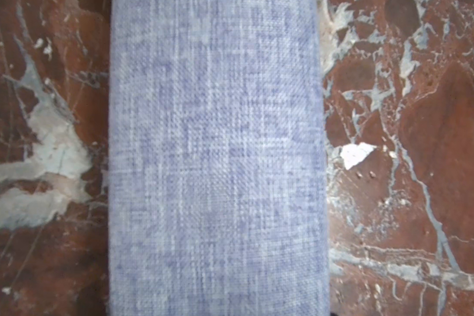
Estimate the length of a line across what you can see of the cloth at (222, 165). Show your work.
Actual size ≈ 6.0 cm
Opposite edges: (108, 167), (324, 164)
Size in pixels = √((324 − 108)² + (167 − 164)²) = 216 px
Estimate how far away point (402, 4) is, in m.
0.134
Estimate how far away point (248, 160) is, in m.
0.075
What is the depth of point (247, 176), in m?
0.074
